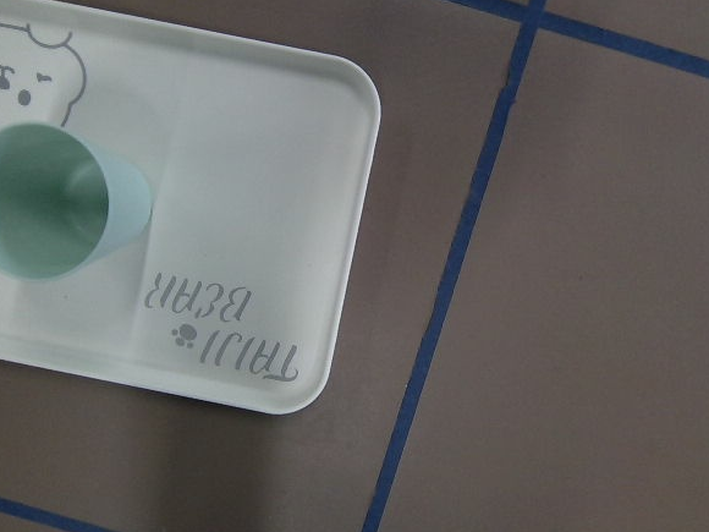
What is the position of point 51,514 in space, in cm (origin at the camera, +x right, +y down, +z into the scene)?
(-20.3, 16.7, 37.7)

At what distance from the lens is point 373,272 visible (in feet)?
1.173

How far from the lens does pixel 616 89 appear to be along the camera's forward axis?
34.4 cm

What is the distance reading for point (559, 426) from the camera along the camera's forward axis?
1.213ft

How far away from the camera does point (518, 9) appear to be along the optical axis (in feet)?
1.112

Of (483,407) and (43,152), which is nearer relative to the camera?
(43,152)

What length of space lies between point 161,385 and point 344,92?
0.218 meters

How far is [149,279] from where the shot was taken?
357 mm

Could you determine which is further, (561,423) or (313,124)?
(561,423)

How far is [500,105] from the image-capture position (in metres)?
0.345

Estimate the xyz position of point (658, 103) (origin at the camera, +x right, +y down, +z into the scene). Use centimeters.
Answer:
(18.5, -9.9, 34.5)

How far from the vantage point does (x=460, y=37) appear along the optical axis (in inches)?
13.41

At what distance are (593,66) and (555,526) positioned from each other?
0.295m

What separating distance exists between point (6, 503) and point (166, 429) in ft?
0.402

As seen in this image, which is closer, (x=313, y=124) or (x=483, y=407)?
(x=313, y=124)

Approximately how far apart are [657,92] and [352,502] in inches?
12.68

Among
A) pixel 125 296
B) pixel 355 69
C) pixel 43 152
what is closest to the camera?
pixel 43 152

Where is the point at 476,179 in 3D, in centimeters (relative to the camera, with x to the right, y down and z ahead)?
(7.5, -5.4, 35.1)

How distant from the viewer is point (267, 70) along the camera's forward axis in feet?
1.121

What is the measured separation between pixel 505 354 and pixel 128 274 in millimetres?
245

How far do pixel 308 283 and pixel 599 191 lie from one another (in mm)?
189

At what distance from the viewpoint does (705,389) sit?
1.203 feet

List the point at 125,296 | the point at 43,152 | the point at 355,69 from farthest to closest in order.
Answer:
the point at 125,296 → the point at 355,69 → the point at 43,152
